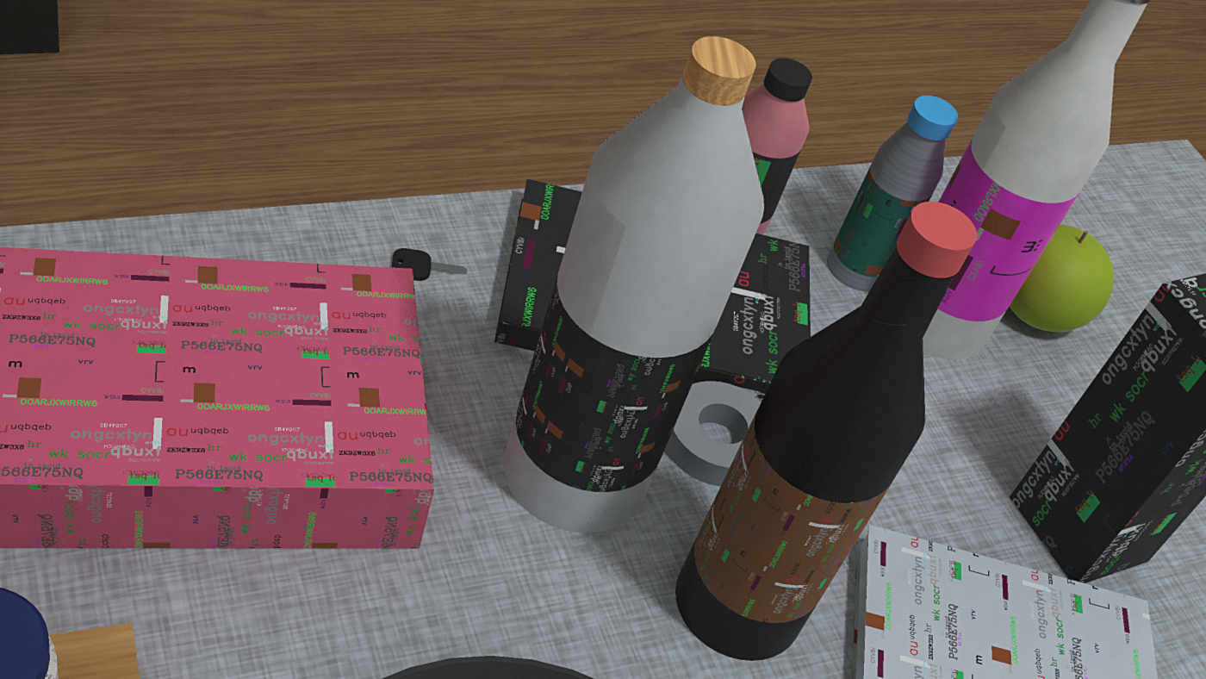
Please report the distance between the lens and the bottle near x=821, y=452. Spell it out.
seventy centimetres
Please report the distance between the lens and the key near x=422, y=264. Spell it out.
ninety-seven centimetres
Please report the distance between the lens and the point at x=664, y=145. Spell it out.
sixty-eight centimetres
